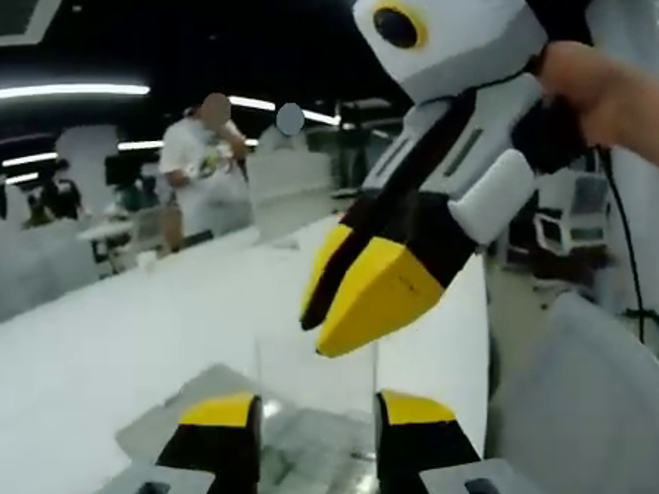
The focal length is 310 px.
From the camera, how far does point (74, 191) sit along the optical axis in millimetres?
3069

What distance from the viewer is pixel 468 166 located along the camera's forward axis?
91 mm

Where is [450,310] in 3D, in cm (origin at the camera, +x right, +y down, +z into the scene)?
(24.2, 12.4, 58.0)

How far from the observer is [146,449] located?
0.669ft

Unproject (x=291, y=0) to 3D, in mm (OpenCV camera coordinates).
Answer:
(-349, -2644, 2567)

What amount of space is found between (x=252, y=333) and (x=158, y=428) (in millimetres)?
327

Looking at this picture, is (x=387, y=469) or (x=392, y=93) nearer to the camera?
(x=387, y=469)

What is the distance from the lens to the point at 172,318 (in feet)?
2.064

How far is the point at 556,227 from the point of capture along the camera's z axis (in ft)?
6.042

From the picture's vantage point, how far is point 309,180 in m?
1.584

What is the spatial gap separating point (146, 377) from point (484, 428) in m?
0.489

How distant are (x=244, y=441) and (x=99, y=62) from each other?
4471mm

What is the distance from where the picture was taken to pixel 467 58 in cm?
9.8

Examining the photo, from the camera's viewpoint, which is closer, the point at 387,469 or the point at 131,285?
the point at 387,469

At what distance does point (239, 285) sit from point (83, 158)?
4.920 m

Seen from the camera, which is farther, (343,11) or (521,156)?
(343,11)

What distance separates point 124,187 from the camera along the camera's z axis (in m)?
3.143
